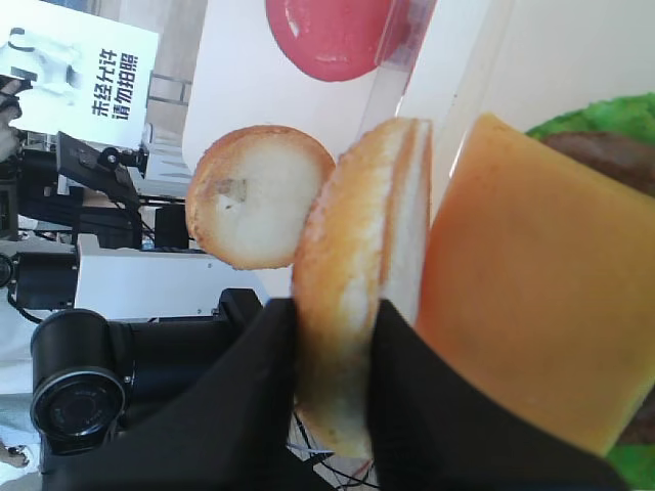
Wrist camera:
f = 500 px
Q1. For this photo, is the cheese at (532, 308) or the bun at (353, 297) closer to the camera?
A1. the bun

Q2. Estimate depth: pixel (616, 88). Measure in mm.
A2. 179 mm

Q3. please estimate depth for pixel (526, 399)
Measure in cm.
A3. 14.7 cm

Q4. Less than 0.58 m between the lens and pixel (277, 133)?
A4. yes

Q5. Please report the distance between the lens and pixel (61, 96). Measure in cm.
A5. 268.6 cm

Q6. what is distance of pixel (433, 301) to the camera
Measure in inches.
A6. 7.0 in

